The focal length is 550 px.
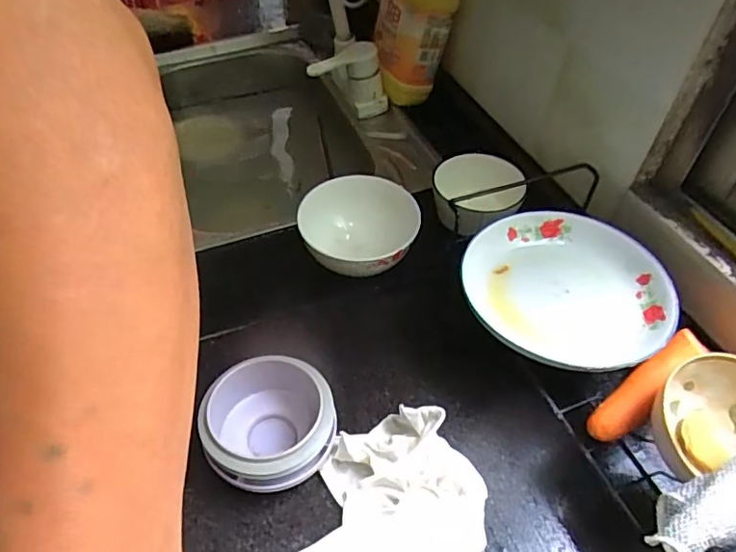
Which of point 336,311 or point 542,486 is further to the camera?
point 336,311

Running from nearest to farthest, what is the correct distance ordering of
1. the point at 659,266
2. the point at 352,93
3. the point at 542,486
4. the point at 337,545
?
the point at 337,545 → the point at 542,486 → the point at 659,266 → the point at 352,93

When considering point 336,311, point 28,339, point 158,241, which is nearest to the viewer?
point 28,339

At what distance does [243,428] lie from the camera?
50.2 cm

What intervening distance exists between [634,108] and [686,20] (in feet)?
0.333

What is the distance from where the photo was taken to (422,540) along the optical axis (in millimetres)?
430

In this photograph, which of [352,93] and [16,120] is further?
[352,93]

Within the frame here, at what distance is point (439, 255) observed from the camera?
1.996ft

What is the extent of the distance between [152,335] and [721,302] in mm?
493

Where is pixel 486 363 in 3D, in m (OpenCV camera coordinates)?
(0.132, 0.099, 0.621)

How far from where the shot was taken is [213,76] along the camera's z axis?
1.035 metres

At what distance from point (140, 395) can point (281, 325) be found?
1.451 ft

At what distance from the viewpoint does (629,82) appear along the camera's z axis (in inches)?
26.28

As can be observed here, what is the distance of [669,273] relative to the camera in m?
0.526

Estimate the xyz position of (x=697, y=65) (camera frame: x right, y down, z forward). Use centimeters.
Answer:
(27.4, -17.4, 48.2)

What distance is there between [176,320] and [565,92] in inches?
25.91

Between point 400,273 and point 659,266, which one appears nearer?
point 659,266

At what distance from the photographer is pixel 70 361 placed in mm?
143

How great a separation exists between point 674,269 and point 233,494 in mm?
450

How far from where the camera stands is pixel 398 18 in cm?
78.8

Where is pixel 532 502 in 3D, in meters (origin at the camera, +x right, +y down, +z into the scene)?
(0.139, 0.193, 0.471)

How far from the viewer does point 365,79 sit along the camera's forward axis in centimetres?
82.2

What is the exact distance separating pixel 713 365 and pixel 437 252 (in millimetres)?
274
